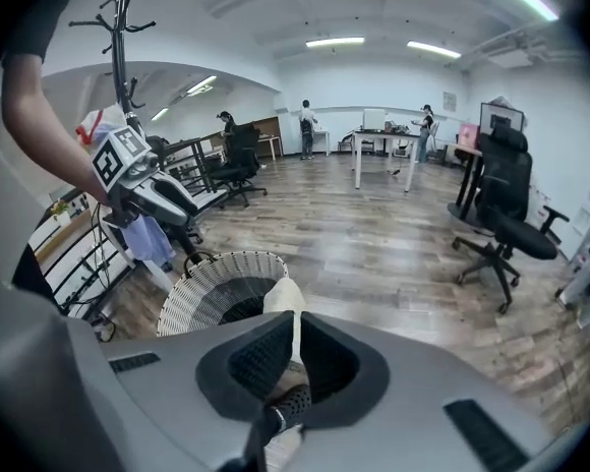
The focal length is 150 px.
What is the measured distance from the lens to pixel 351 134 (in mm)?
3929

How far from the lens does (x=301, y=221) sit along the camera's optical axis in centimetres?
143.5

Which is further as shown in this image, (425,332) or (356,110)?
(356,110)

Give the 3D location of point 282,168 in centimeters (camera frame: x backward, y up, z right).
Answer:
(-346.2, 160.2, -30.2)

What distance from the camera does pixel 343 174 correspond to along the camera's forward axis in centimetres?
257.7

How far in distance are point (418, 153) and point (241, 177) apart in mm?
4434

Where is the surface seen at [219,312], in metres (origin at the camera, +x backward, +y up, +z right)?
(-0.563, -0.320, -0.318)

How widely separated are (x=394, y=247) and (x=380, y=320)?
0.588 metres

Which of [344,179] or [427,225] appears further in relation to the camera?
[344,179]

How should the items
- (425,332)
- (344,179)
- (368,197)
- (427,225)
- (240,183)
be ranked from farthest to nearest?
(344,179) > (240,183) > (368,197) > (427,225) > (425,332)

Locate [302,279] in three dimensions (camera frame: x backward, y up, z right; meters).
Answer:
(-0.900, -0.261, 0.046)

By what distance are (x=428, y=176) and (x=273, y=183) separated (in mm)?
2990

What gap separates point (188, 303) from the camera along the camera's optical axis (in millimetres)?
461

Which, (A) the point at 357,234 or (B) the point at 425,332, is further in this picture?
(A) the point at 357,234

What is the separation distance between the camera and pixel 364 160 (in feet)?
11.532

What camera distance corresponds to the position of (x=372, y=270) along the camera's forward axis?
0.875 metres

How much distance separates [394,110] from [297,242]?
15.985 ft

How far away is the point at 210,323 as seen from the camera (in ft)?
1.696

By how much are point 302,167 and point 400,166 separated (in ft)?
7.393

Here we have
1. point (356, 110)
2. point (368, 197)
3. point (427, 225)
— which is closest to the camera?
point (427, 225)

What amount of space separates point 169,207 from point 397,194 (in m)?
2.183

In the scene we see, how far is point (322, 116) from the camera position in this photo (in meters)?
3.907

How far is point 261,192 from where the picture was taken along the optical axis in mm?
2234
